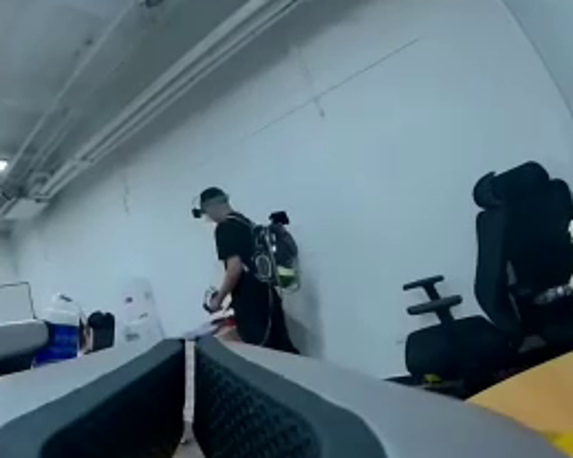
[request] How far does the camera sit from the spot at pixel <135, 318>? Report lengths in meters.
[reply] Maybe 3.214 meters.
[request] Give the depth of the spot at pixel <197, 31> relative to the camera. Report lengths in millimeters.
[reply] Depth: 2610 millimeters.
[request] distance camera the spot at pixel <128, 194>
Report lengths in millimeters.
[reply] Its depth is about 3455 millimeters.
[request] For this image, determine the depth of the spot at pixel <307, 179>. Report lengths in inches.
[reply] Close to 97.7 inches.
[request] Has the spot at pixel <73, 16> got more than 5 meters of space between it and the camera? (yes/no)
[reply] no
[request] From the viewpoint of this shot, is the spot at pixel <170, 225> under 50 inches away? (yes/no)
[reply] no
